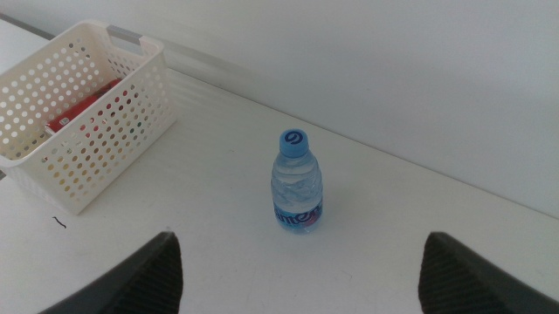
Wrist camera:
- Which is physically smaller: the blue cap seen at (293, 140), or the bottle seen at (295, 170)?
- the blue cap
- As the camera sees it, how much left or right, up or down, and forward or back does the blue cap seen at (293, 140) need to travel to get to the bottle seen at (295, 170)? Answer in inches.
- right by 0.1 inches, down by 1.3 inches and forward by 0.8 inches
